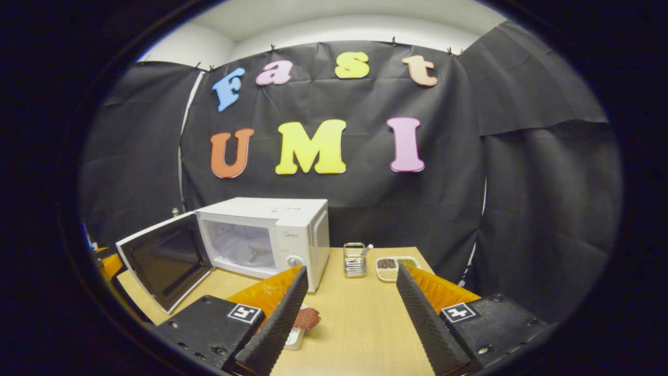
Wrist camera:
How far away from the viewer does the bare desk seen at 355,334 sit? (Unit: centimeters) Answer: 27.3 cm
Relative to the food seen at 307,317, how far back does the surface at 221,115 sit? (Unit: centimeters) Answer: 57.0 cm
Range to the surface at 362,220? (Unit: centimeters) Answer: 84.9 cm
